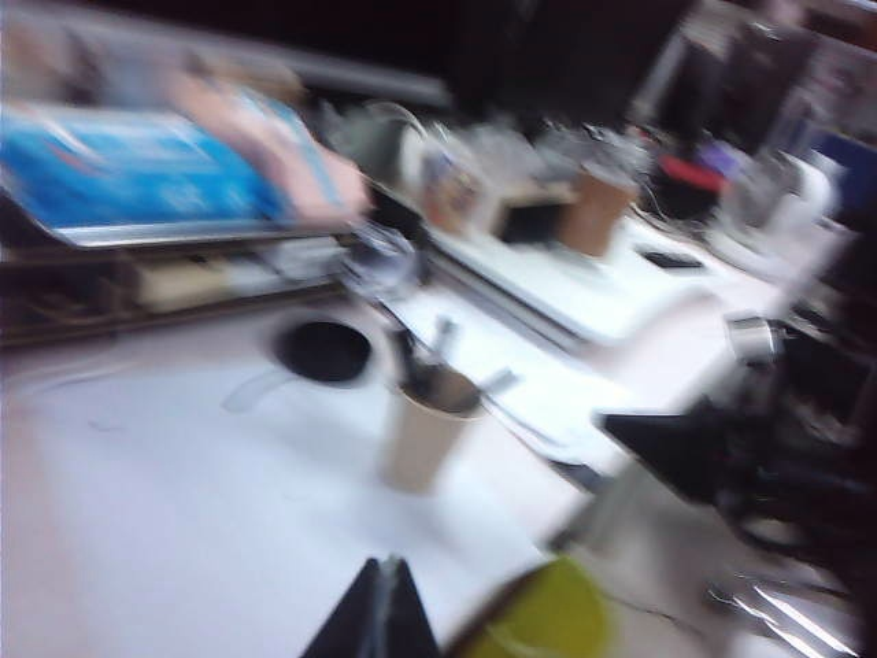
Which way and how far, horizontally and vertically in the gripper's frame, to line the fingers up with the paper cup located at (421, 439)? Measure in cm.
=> 1.6 centimetres to the left and 22.6 centimetres down
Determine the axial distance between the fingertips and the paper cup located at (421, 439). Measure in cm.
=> 31.4 centimetres
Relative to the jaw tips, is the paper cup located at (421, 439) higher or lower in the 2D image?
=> higher
